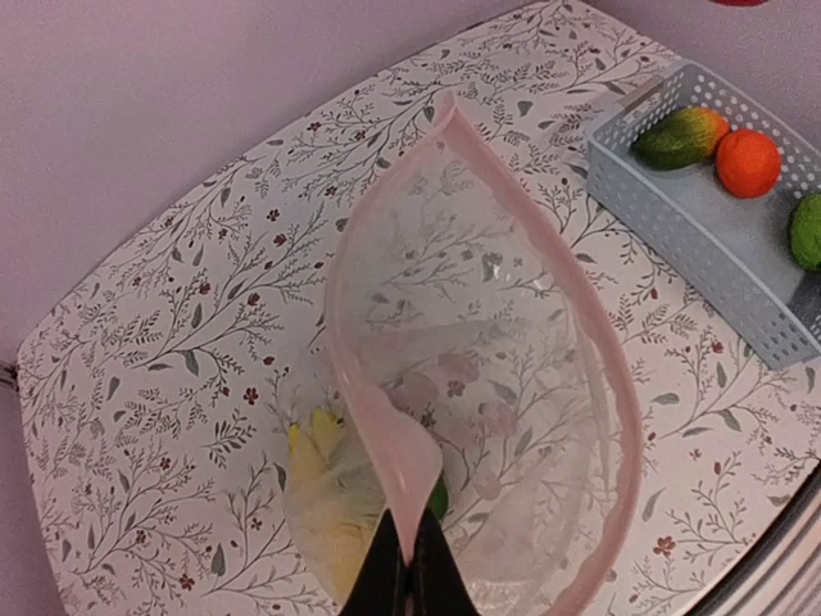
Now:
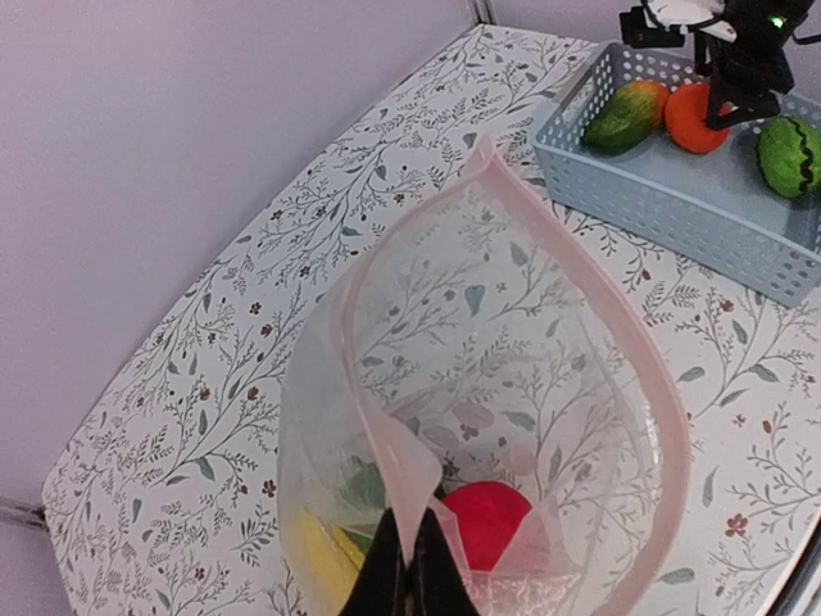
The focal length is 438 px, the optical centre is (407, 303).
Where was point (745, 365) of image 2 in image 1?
[716, 406]
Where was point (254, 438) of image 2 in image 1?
[246, 343]
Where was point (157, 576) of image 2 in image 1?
[121, 458]
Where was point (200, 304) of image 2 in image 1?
[217, 197]
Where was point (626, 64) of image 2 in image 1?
[697, 87]
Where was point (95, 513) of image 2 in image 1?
[70, 383]
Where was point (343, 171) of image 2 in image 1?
[391, 100]
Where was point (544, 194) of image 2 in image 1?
[581, 185]
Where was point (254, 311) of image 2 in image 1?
[271, 217]
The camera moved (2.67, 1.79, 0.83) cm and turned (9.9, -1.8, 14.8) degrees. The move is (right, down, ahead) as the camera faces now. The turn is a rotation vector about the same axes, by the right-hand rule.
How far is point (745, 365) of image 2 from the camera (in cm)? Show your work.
In image 1: (716, 406)
Lens distortion: too large to triangulate
Depth: about 27.8 cm
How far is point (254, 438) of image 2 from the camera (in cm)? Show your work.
In image 1: (246, 343)
Lens distortion: too large to triangulate
Depth: about 40.9 cm
